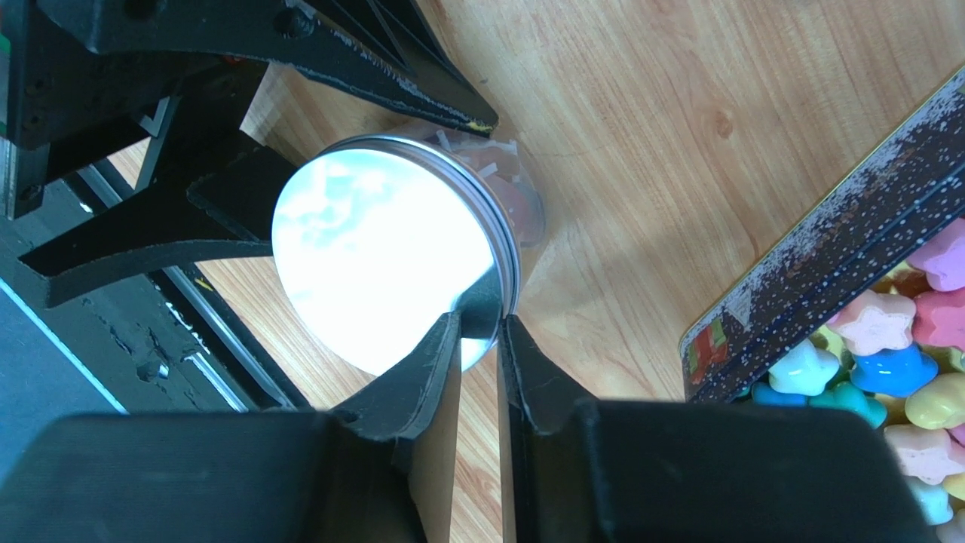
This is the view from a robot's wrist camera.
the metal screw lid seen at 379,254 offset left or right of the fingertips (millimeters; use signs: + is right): -29
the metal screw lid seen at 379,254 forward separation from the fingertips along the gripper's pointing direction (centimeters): 1.7
